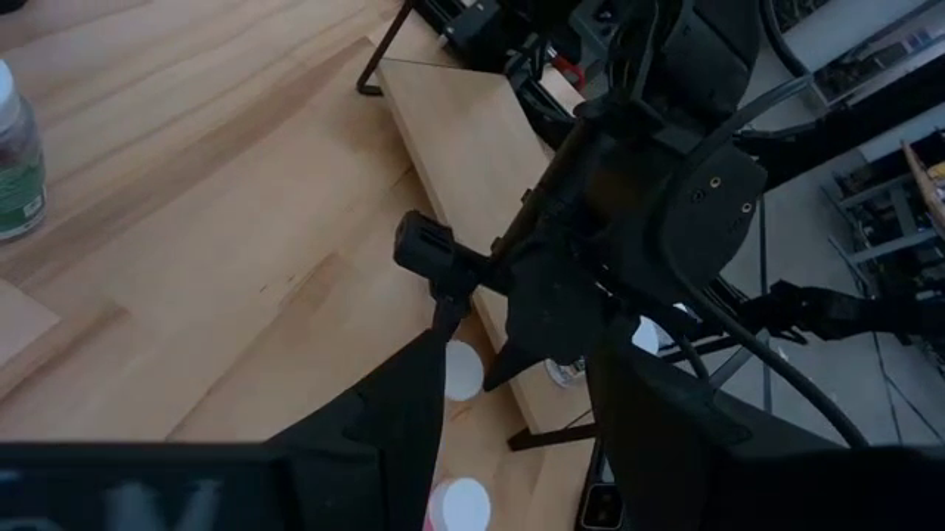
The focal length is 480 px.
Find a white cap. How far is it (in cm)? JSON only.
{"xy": [464, 363], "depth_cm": 37.0}
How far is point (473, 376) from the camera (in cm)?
37.0
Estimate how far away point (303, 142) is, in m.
0.445
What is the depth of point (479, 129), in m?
0.539
